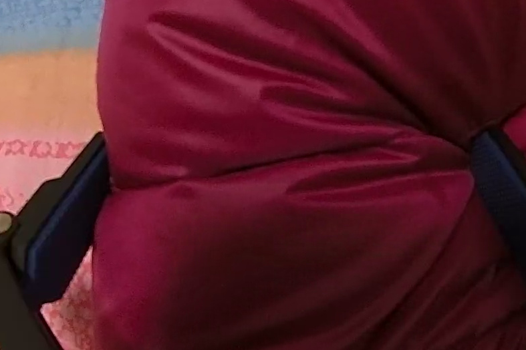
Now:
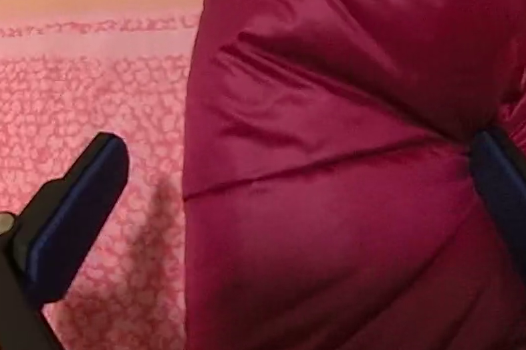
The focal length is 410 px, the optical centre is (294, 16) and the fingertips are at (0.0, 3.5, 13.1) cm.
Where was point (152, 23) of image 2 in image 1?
[62, 147]
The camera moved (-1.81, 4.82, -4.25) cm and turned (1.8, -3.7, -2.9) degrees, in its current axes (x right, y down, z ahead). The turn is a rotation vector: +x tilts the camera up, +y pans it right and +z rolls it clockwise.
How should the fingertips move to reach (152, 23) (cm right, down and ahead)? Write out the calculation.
In image 1: (62, 147)
Lens distortion: too large to triangulate
Estimated depth ≈ 18.1 cm
Right of the camera ≈ -6.5 cm
Down from the camera ≈ 0.3 cm
From the fingertips = (right, down, depth) − fingertips = (-6.5, 0.3, 18.1) − (0.0, 3.5, 13.1) = (-6.5, -3.2, 5.0) cm
Between the fingers? no
